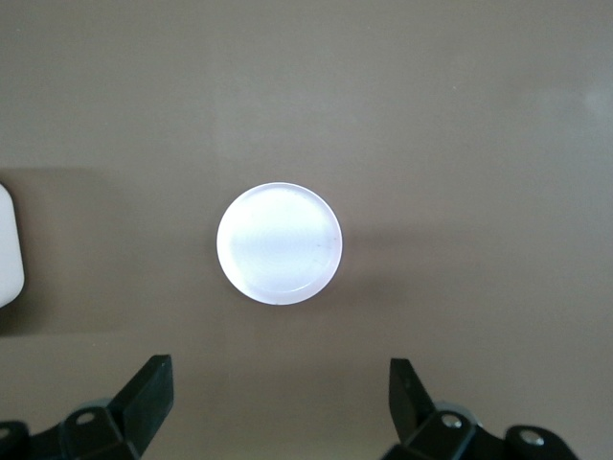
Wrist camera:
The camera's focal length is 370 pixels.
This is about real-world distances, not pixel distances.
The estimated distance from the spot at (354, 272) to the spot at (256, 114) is 28.0 centimeters.
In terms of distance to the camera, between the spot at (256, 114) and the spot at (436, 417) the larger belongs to the spot at (256, 114).
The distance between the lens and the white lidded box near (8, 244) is 52.3 centimeters.
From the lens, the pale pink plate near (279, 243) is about 56.4 centimeters away.
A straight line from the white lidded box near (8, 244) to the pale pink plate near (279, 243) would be 38.6 centimeters long.
